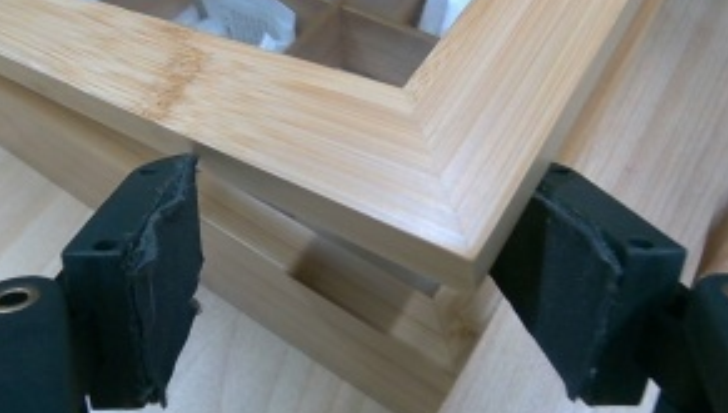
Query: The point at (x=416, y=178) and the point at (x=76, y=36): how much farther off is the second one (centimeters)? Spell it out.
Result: four centimetres
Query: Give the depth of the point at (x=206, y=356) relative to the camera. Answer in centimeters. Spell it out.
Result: nineteen centimetres
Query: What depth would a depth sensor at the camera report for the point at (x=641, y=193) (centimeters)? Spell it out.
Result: twenty-two centimetres
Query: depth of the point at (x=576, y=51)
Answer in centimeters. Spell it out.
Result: ten centimetres
